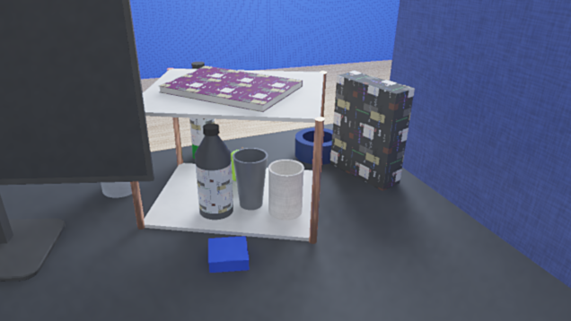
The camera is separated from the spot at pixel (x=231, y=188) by 85.1 centimeters.
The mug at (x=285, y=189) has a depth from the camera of 83.0 centimeters.
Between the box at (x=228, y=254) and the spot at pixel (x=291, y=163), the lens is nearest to the box at (x=228, y=254).
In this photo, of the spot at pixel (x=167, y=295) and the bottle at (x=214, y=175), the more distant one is the bottle at (x=214, y=175).
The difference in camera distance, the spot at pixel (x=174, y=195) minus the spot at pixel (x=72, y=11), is 33.5 centimeters.
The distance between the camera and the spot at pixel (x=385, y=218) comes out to 88.8 centimeters.
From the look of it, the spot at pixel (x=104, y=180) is 71.7 centimeters from the camera.
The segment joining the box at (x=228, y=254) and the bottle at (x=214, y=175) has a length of 15.0 centimeters.
